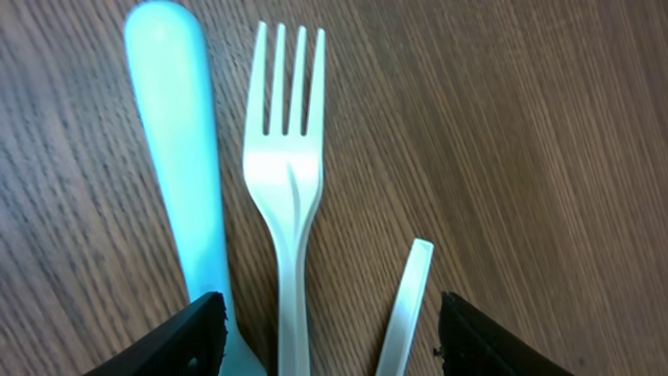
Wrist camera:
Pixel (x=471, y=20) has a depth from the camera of 14 centimetres.
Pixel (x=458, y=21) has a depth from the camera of 14 centimetres.
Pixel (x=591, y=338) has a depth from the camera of 17 centimetres.
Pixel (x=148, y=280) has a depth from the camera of 10 centimetres.
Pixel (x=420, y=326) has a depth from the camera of 13 centimetres.
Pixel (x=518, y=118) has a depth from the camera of 15 centimetres.
